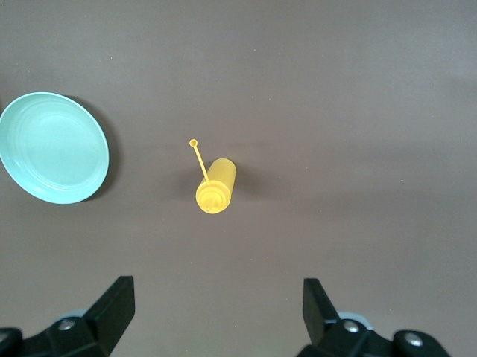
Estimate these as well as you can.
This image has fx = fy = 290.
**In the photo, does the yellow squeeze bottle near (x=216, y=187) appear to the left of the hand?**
yes

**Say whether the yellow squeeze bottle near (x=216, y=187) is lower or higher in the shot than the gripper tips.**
higher

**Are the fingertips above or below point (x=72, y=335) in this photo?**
above

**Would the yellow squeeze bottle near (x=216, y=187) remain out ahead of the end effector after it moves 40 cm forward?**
no

